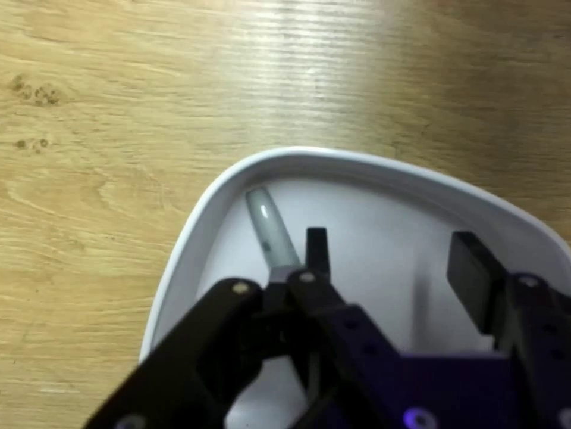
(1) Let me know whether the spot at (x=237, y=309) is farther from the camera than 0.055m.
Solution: Yes.
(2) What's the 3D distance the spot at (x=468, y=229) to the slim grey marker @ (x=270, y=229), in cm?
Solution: 10.2cm.
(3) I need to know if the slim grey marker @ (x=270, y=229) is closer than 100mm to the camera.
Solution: No.
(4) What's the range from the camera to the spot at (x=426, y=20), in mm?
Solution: 226mm.
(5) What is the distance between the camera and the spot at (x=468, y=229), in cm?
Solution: 22.2cm.
